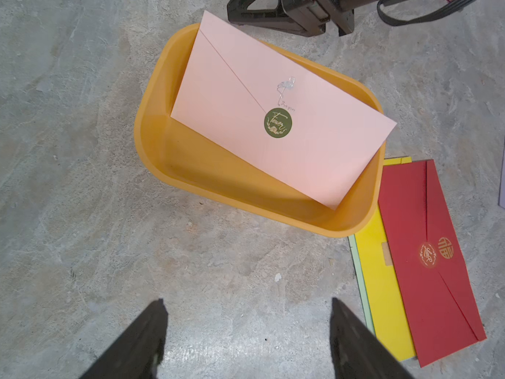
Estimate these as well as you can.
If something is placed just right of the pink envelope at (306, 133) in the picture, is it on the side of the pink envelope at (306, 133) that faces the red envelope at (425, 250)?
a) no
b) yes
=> b
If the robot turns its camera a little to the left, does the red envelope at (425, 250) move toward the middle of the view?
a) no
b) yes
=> a
